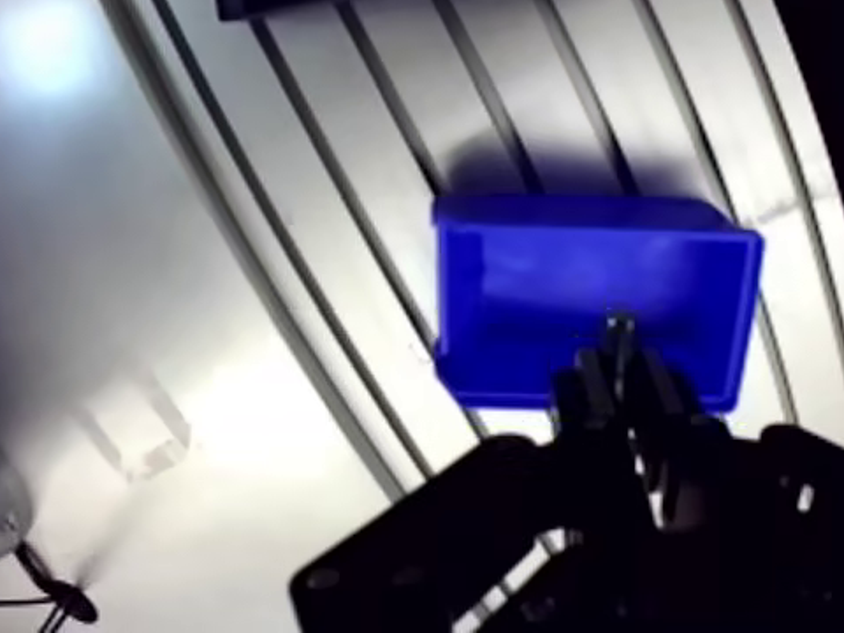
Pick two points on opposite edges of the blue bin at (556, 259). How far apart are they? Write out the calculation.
True size ~ 16.9 cm
Edges: (439, 301), (754, 304)
Size in the image = sqrt((754 - 439)**2 + (304 - 301)**2) = 315 px
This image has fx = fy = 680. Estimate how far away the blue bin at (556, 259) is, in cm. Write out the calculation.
Distance = focal length * true size / size in the image = 680 * 16.9 / 315 = 36.5 cm
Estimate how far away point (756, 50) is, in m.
0.349
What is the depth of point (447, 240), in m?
0.357
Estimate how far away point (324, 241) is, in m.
0.398
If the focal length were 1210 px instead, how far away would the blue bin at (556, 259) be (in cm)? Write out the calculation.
Distance = focal length * true size / size in the image = 1210 * 16.9 / 315 = 64.9 cm
